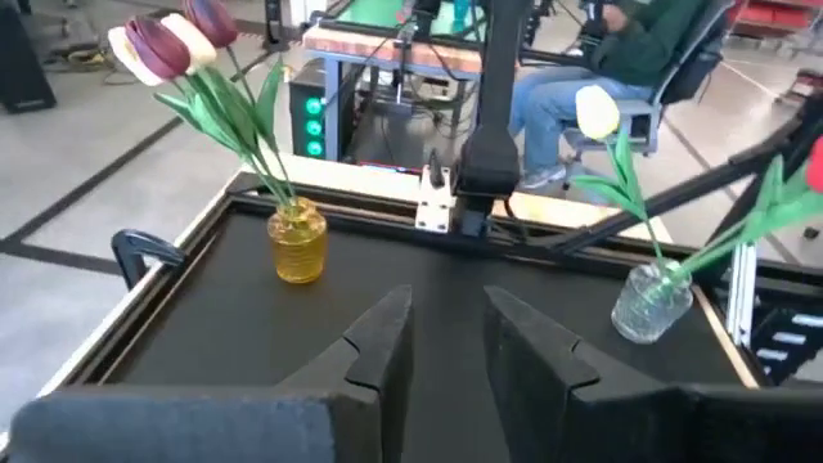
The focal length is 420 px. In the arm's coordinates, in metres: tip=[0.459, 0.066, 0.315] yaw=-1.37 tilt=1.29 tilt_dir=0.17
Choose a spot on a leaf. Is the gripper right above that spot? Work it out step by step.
Leaf: pixel (596, 184)
Where the gripper would land: below the image
Gap right in the image ≈ 0.173 m
Gap up in the image ≈ 0.275 m
Image right, in the arm's axes = (cos(yaw), sin(yaw)) = (cos(-1.37), sin(-1.37)) = (0.199, -0.980)
Image up, in the arm's axes = (-sin(yaw), cos(yaw)) = (0.980, 0.199)
Move = gap right × image right + gap up × image up = 0.173 × (0.199, -0.980) + 0.275 × (0.980, 0.199) = (0.304, -0.115) m
New position = tip + move = (0.459, 0.066) + (0.304, -0.115) = (0.763, -0.049) m
Length of the move = √(0.304² + (-0.115)²) = 0.325 m
Lined up (within 0.02 m)? 0.325 ≥ 0.02, so no
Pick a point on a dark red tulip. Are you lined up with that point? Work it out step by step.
Dark red tulip: pixel (161, 49)
Where the gripper would land: below the image
Gap right in the image ≈ -0.197 m
Gap up in the image ≈ 0.246 m
Image right, in the arm's axes = (cos(yaw), sin(yaw)) = (cos(-1.37), sin(-1.37)) = (0.199, -0.980)
Image up, in the arm's axes = (-sin(yaw), cos(yaw)) = (0.980, 0.199)
Move = gap right × image right + gap up × image up = -0.197 × (0.199, -0.980) + 0.246 × (0.980, 0.199) = (0.202, 0.242) m
New position = tip + move = (0.459, 0.066) + (0.202, 0.242) = (0.661, 0.308) m
Length of the move = √(0.202² + 0.242²) = 0.315 m
Lined up (within 0.02 m)? 0.315 ≥ 0.02, so no
